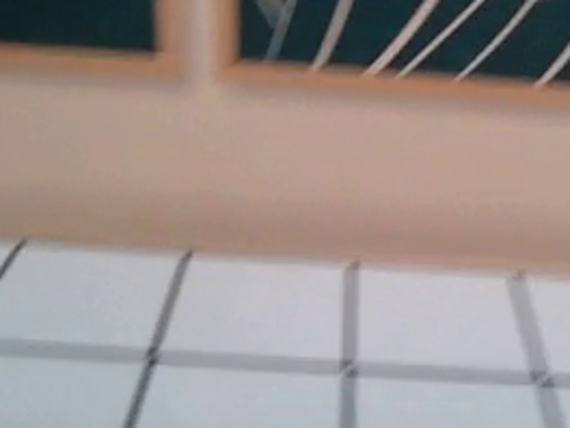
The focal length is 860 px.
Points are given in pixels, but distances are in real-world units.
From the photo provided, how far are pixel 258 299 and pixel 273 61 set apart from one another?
0.441ft

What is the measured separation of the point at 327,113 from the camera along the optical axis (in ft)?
1.646

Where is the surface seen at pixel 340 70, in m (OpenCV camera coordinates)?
(0.032, -0.081, 0.489)

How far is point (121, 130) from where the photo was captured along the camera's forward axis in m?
0.517

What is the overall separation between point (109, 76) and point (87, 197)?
7.8 centimetres

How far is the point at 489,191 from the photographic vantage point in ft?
1.685

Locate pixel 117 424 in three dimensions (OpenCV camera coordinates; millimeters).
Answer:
(-76, 96, 396)

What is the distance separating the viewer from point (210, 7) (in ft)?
1.571

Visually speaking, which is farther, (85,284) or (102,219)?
(102,219)

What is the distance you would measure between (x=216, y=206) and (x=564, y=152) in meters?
0.213

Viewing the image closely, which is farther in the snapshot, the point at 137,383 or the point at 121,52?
the point at 121,52

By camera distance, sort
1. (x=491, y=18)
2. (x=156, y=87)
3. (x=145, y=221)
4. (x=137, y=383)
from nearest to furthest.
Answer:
(x=137, y=383), (x=491, y=18), (x=156, y=87), (x=145, y=221)

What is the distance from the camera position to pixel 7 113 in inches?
20.38

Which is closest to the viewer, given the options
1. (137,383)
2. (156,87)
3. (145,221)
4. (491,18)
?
(137,383)

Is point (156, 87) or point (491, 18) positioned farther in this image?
point (156, 87)

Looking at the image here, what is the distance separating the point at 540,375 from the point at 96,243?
27.9 cm

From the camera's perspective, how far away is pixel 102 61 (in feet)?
1.637

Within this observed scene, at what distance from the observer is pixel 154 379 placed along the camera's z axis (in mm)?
425

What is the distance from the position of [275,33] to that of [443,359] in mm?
202

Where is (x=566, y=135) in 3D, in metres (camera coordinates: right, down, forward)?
(0.167, -0.047, 0.494)

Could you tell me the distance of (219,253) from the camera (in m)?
0.529

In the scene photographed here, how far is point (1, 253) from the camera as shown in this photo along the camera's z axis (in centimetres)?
52.0

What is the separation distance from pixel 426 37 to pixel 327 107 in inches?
2.73
